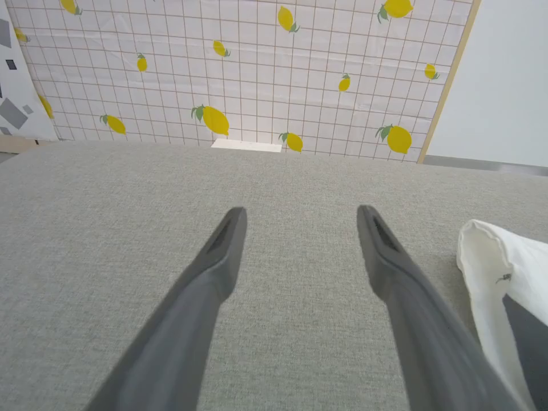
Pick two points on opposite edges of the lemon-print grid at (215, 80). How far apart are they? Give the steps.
Physical size ≈ 118.7 cm
Endpoints: (35, 80), (446, 80)
Size in the image = 446 - 35 = 411 px
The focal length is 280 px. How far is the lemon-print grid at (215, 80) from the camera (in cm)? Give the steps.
Depth = focal length * physical size / size in the image = 280 * 118.7 / 411 = 80.9 cm
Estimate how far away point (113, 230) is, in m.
0.25
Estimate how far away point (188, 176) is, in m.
0.33
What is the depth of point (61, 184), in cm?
30.5
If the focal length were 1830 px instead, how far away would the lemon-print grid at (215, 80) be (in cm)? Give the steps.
Depth = focal length * physical size / size in the image = 1830 * 118.7 / 411 = 528.5 cm
